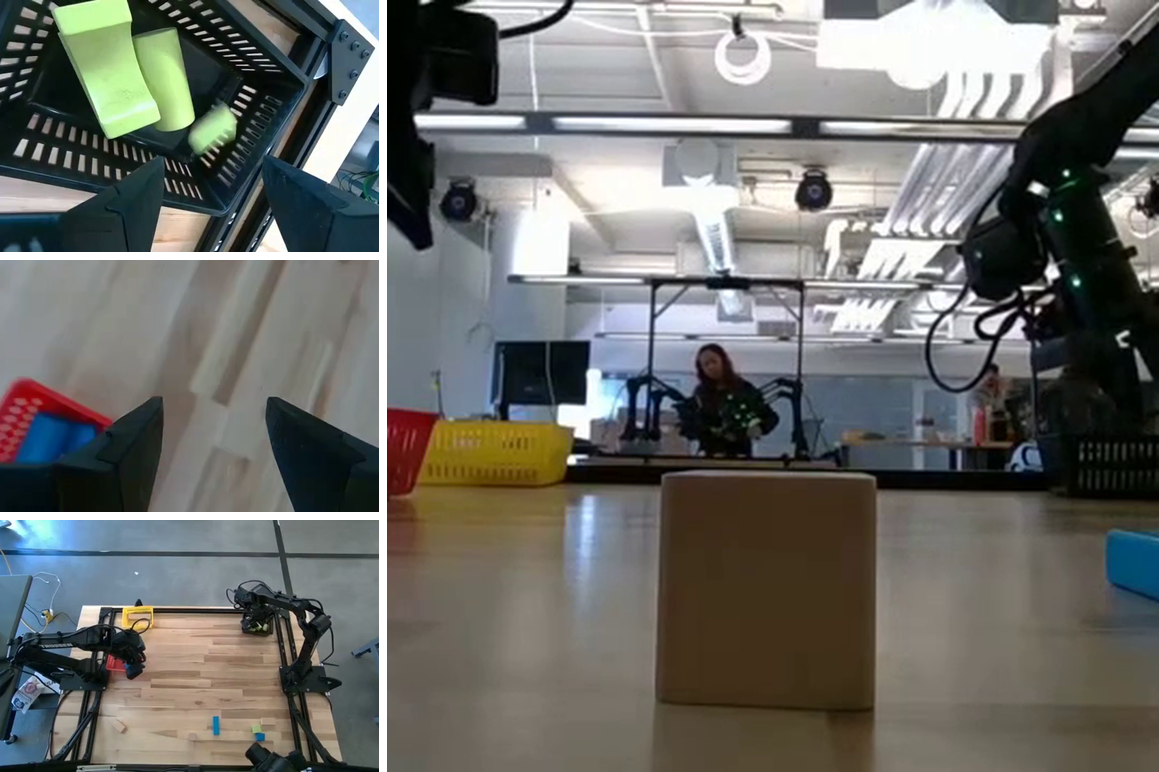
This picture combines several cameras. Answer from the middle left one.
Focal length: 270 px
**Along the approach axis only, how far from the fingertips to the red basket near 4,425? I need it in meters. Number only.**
0.073

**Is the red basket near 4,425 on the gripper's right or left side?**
left

